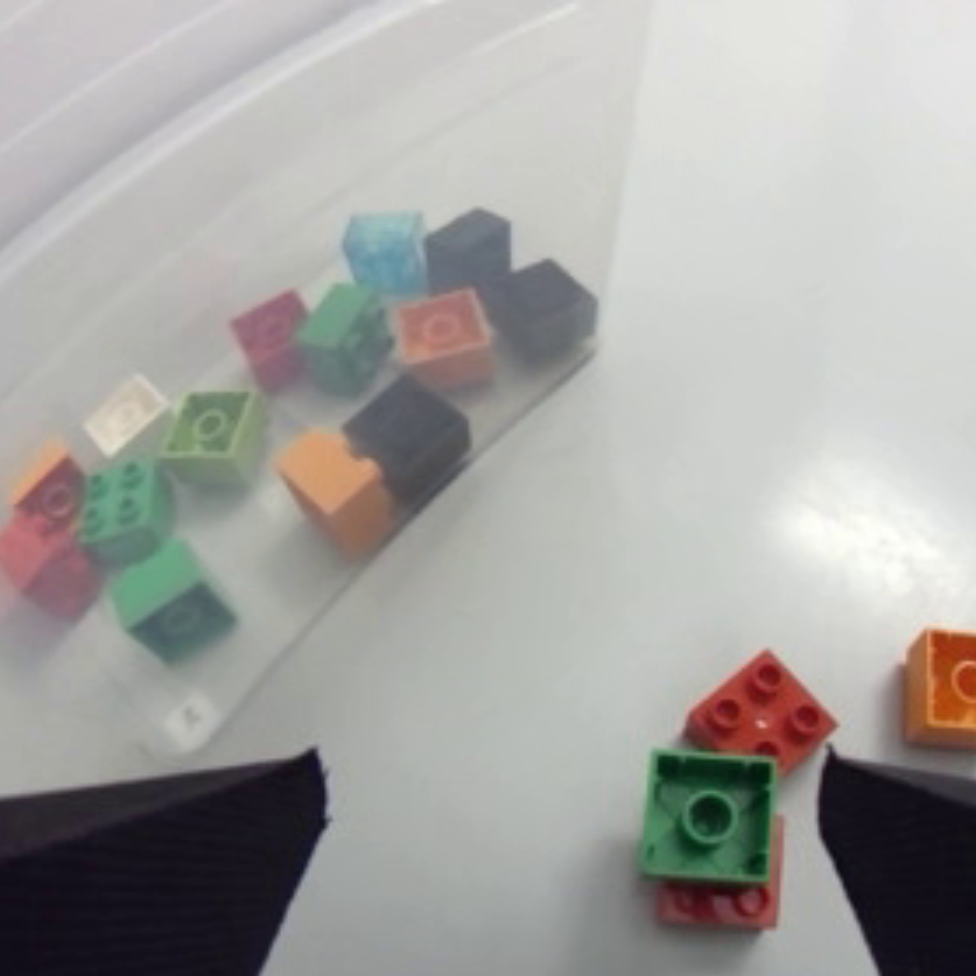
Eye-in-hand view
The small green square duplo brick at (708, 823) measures 3.3 cm across.
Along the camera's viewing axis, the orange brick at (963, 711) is 21.6 cm out.
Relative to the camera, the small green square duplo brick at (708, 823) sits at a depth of 19.7 cm.
